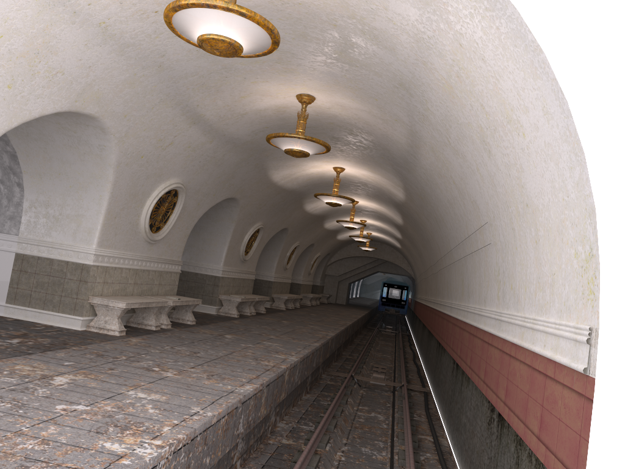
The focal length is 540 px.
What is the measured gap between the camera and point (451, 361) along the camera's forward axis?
10234mm

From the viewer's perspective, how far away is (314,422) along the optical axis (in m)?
8.76

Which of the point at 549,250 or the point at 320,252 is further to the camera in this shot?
the point at 320,252

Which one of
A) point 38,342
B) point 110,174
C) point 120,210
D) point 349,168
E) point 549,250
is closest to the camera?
point 549,250

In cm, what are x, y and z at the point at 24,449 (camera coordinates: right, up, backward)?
(-171, -128, -322)

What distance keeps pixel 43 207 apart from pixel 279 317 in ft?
29.3

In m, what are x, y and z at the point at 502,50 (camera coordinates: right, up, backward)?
(1.27, 1.23, -3.63)

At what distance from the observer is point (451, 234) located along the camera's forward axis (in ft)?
31.3

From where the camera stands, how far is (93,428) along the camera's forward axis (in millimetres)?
3780

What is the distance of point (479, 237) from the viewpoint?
689 cm

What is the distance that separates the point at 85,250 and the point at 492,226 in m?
5.80

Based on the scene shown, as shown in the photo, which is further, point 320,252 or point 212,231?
point 320,252

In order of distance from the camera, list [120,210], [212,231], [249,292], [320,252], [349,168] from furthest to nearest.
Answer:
1. [320,252]
2. [249,292]
3. [212,231]
4. [349,168]
5. [120,210]

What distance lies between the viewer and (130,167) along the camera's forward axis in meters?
8.15

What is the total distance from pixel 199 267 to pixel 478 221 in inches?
354

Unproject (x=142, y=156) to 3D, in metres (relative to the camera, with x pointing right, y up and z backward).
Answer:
(-2.59, 1.19, -8.23)

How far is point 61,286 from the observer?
8.10 m

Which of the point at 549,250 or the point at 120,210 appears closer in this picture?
the point at 549,250

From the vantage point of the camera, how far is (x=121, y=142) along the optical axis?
756 cm

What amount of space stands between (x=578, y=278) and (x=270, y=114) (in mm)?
6733

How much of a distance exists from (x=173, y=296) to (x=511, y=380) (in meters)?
7.51

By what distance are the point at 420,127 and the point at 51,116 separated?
4.81m

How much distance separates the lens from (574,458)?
3006 mm
